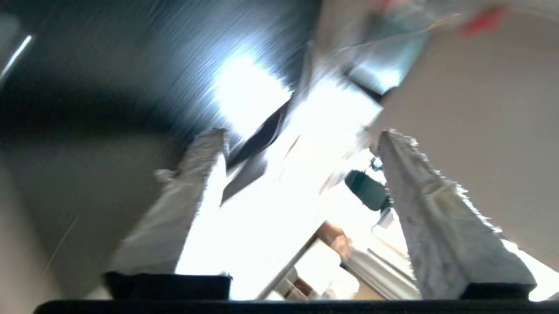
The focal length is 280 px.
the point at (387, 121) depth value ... 57.3 centimetres
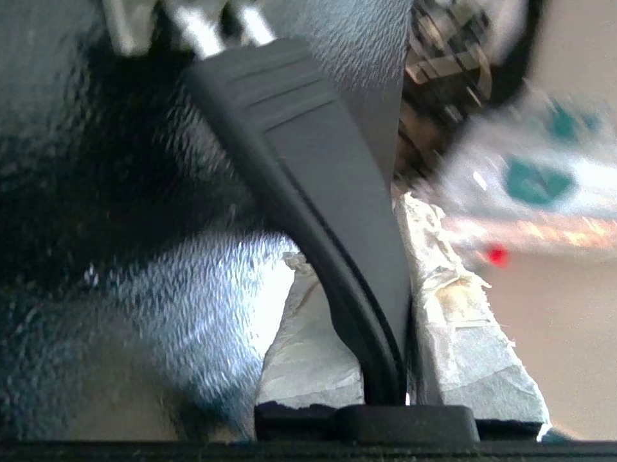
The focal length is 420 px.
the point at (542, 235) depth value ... 55.2 centimetres
